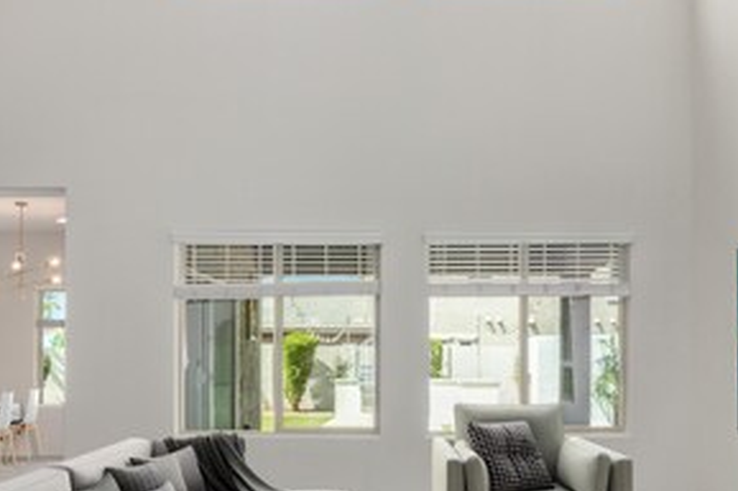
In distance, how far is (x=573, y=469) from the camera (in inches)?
201

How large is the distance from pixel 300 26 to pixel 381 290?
2177 mm

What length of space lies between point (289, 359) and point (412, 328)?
1.04 metres

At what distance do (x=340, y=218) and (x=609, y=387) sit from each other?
256 centimetres

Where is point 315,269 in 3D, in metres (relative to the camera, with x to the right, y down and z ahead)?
(-0.42, 0.21, 6.93)

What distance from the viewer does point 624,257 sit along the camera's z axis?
22.5ft

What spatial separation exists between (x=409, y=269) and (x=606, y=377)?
1.83m

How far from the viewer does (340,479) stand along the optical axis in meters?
6.70

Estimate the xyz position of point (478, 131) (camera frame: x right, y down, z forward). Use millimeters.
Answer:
(879, -877, 6927)

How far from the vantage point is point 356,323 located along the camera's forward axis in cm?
694

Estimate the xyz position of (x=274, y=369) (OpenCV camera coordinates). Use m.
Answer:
(-0.77, 1.03, 6.98)

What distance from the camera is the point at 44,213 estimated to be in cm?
1056

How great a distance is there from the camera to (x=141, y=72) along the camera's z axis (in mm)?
7067

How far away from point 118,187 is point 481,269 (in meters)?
2.95

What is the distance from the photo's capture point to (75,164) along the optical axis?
22.9ft

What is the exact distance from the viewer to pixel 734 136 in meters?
6.04

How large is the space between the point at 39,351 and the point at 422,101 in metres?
7.37

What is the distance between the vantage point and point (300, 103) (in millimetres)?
6989
